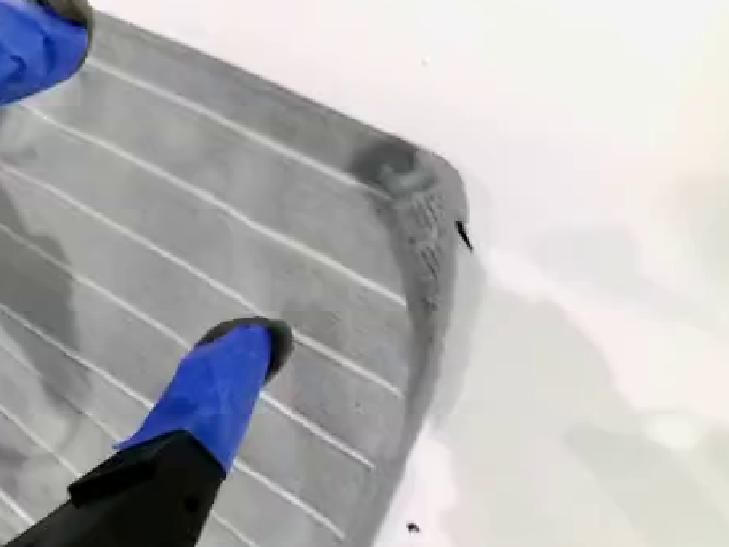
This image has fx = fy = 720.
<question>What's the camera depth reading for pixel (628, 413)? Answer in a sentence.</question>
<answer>From where the picture was taken, pixel (628, 413) is about 16.8 centimetres away.</answer>
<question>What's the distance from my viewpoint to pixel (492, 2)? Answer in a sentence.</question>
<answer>The scene depth at pixel (492, 2) is 16.8 centimetres.</answer>
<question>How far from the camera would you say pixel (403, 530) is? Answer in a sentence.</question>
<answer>Seen from the camera, pixel (403, 530) lies at a depth of 20.6 centimetres.</answer>
